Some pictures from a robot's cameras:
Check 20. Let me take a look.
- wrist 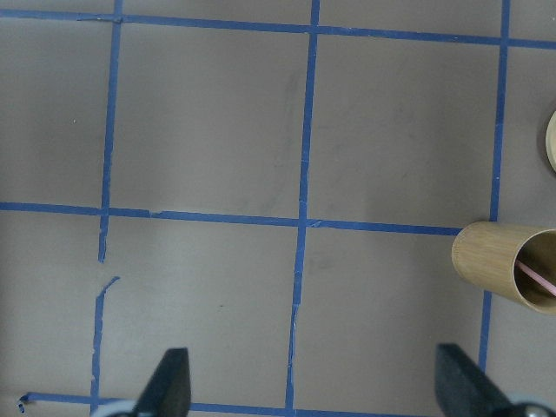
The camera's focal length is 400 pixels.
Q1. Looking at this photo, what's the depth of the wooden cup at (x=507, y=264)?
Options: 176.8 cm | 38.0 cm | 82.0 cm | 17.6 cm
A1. 38.0 cm

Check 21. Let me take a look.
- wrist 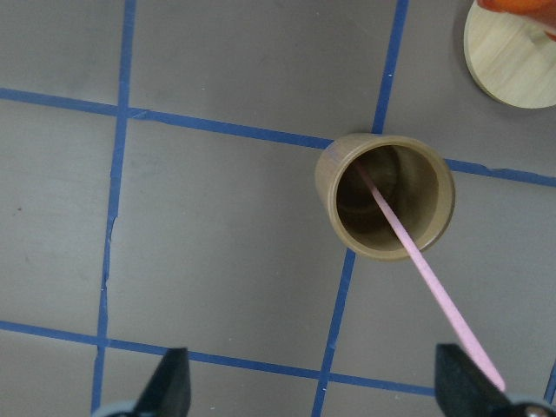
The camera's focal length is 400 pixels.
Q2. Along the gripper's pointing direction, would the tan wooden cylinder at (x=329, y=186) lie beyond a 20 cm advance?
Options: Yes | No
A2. No

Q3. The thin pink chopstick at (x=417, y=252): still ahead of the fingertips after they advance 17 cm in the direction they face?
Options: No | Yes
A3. No

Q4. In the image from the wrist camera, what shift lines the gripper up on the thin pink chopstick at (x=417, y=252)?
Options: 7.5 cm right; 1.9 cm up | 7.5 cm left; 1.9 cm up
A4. 7.5 cm right; 1.9 cm up

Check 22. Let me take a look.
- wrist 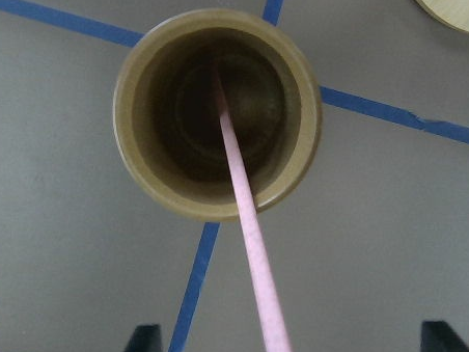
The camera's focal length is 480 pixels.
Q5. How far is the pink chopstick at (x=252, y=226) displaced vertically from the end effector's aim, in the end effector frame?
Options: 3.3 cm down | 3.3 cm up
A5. 3.3 cm up

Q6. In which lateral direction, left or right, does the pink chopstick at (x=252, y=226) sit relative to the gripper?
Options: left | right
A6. left

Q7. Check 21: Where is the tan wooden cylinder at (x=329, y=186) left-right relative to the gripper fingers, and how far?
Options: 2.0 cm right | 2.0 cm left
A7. 2.0 cm right

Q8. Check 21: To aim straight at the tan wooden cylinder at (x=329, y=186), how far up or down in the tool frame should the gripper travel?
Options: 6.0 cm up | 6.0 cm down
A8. 6.0 cm up

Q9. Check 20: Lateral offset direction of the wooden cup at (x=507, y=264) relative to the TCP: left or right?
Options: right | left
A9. right

